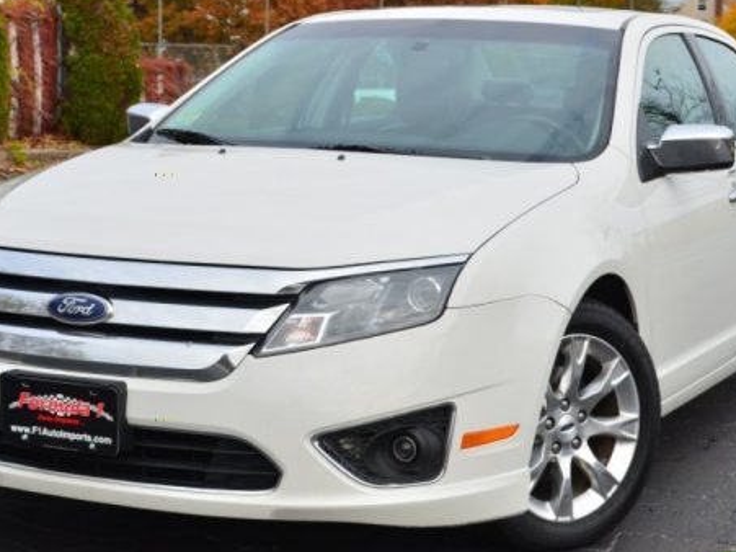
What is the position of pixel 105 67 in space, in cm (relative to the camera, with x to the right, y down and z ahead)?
(-336, -266, 1859)

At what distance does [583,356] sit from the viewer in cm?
425

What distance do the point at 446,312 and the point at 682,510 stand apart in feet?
4.94

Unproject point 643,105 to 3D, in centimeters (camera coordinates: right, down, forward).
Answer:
(96, -59, 506)

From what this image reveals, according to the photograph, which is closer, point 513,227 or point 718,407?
point 513,227

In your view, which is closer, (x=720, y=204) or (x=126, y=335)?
(x=126, y=335)

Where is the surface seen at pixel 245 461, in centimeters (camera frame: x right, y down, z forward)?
(-31, 47, 369)

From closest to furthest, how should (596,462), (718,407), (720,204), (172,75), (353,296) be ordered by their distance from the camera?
(353,296), (596,462), (720,204), (718,407), (172,75)

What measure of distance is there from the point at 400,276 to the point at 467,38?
1.81m

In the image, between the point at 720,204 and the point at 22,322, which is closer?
the point at 22,322

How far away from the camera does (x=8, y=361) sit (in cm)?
381

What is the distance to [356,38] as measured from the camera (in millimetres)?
5502

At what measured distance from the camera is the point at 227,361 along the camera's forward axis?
3591mm

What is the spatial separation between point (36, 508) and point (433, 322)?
5.43 ft

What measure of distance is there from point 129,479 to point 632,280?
1.70m

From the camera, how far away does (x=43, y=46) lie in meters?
18.6

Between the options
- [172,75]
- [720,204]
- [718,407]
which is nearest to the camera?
[720,204]

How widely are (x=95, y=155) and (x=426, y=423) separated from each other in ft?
5.75

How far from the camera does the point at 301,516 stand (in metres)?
3.68

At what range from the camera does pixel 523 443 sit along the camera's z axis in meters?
3.90

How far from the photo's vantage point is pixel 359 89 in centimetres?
529

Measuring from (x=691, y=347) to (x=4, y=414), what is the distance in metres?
2.44

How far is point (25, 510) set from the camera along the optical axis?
15.1 feet
